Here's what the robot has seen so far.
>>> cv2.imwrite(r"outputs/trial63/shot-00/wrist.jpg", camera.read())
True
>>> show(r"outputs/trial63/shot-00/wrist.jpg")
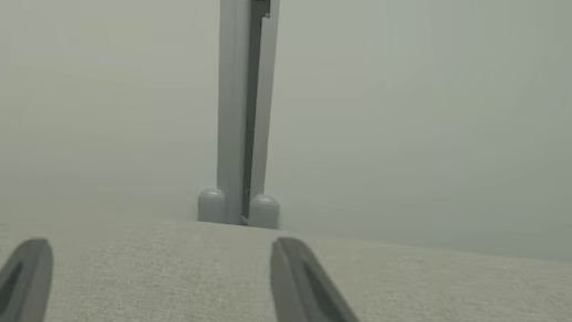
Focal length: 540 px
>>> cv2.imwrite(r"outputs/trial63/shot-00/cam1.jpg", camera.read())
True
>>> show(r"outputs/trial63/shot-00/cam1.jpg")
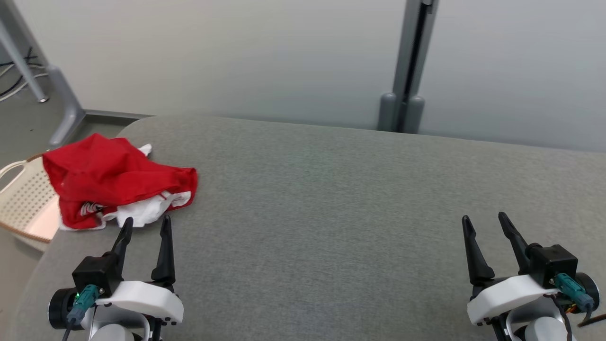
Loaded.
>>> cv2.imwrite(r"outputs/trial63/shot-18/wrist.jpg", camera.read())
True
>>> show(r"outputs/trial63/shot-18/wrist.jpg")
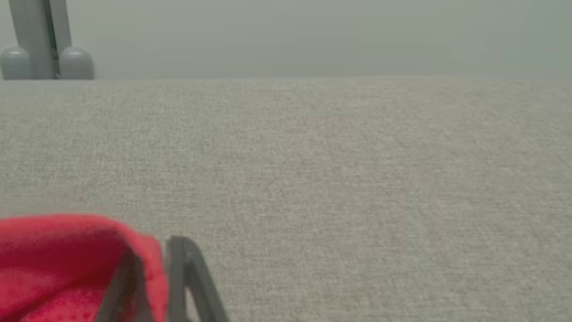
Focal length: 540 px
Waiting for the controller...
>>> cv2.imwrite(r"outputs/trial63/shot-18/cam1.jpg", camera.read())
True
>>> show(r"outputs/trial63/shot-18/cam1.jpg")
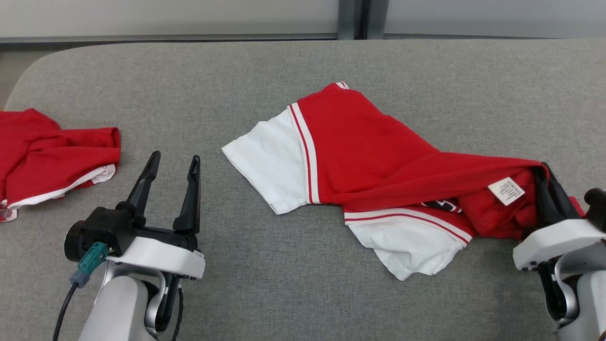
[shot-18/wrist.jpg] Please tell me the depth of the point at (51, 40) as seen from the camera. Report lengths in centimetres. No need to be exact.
63 centimeters
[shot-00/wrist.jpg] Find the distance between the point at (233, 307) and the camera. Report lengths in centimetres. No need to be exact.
32 centimeters
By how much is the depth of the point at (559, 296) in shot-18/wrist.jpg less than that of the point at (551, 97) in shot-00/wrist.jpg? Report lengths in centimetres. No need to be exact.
45 centimeters
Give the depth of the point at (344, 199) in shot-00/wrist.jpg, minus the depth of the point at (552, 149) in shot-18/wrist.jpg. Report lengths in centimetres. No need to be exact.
43 centimeters
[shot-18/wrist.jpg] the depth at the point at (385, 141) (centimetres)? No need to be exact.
30 centimeters
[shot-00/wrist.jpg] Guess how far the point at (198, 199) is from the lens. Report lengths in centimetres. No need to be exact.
76 centimeters
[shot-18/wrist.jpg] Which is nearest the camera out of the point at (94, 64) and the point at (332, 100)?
The point at (332, 100)
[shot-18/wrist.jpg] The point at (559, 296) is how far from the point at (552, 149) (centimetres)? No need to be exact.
11 centimeters
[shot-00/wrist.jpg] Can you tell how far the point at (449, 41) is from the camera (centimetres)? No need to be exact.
66 centimeters
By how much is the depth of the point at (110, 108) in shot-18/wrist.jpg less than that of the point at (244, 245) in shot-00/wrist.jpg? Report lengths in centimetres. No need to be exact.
11 centimeters
